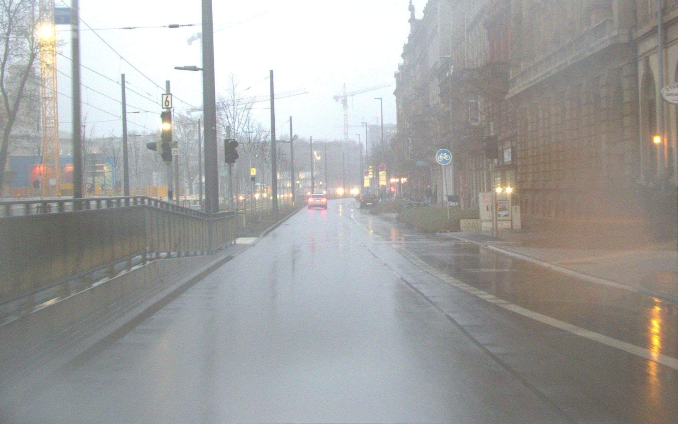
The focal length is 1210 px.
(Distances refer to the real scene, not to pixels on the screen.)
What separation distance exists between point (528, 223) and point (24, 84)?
32.8 metres

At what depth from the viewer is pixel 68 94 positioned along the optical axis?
14.4 m

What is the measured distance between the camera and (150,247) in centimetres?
1790

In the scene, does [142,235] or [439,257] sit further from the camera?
[439,257]

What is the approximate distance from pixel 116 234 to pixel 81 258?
226 centimetres

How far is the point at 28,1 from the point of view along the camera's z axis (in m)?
14.2

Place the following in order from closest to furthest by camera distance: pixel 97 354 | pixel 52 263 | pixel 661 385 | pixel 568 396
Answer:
pixel 568 396 → pixel 97 354 → pixel 52 263 → pixel 661 385

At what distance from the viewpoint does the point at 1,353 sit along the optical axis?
927cm

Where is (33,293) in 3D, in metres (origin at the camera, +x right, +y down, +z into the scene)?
(-2.64, 0.74, 10.53)

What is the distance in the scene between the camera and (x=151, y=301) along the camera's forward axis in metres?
14.8

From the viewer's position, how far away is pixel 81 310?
1223 cm

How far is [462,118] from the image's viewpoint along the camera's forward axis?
45.8 m

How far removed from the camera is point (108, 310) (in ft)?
44.8

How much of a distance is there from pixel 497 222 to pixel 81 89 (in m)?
32.0

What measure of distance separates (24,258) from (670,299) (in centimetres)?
1146

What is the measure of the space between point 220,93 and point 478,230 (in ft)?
50.5

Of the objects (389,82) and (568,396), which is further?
(389,82)

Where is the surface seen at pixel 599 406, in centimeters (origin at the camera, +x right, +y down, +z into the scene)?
(187, 141, 864)

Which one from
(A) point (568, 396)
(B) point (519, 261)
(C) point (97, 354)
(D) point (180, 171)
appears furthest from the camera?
(B) point (519, 261)

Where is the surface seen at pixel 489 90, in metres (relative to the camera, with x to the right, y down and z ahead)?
(5.77, -4.41, 45.80)

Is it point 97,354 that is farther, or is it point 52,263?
point 52,263

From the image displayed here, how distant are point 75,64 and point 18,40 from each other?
713 millimetres

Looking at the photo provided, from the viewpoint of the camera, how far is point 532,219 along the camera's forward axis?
149ft
